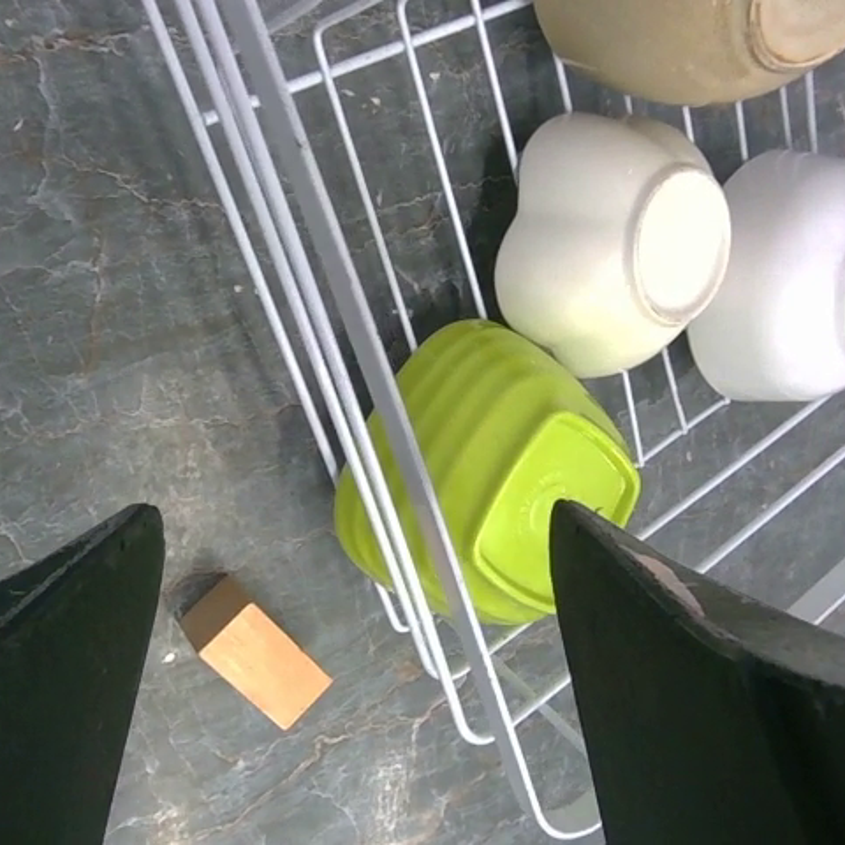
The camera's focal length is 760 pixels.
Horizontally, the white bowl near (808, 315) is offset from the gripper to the right.
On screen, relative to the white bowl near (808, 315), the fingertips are lower.
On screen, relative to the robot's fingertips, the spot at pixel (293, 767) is lower.
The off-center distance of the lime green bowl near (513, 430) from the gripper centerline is 1.9 inches right.
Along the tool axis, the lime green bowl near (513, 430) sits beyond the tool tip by 2.6 inches.
